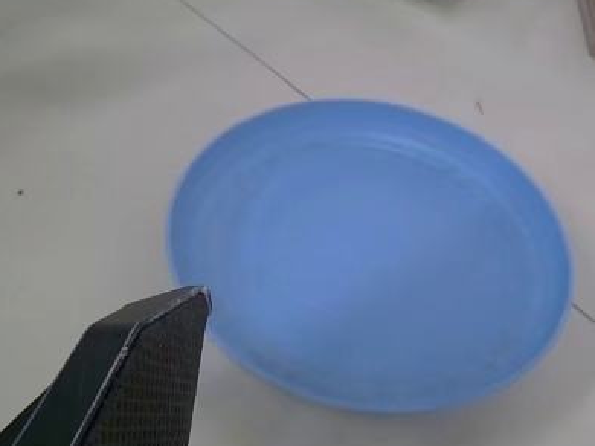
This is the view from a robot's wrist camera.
Comparing the surface at (243, 101) with the surface at (60, 223), the object at greater depth is the surface at (243, 101).
Measured from the camera, the farther of the surface at (470, 234) and the surface at (177, 403) is the surface at (470, 234).
The camera's distance to the surface at (20, 187) is greater than its distance to the surface at (72, 394) by 25.9 centimetres.
As far as I can tell, the surface at (501, 211) is 33.5 centimetres from the camera.
